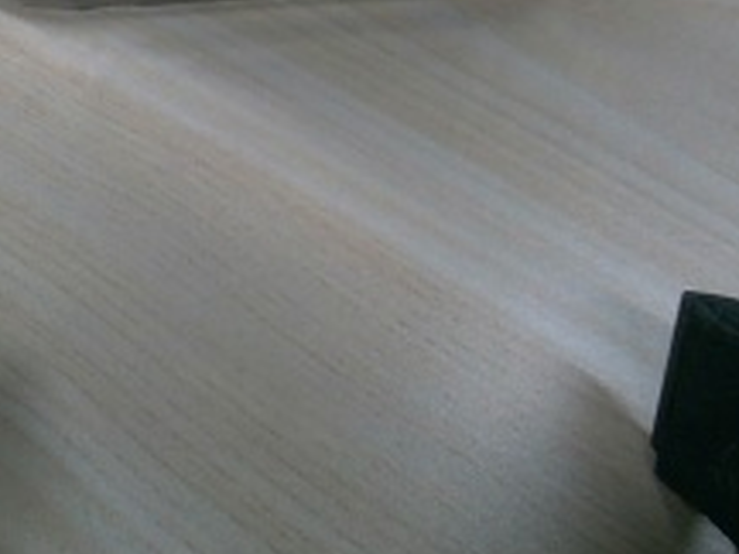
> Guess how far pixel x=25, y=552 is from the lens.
~8.5 cm
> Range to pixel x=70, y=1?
~11.7 cm
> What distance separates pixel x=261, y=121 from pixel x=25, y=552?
~7.2 cm
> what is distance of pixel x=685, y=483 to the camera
~9.8 cm
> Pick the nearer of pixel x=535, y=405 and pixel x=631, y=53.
Pixel x=535, y=405
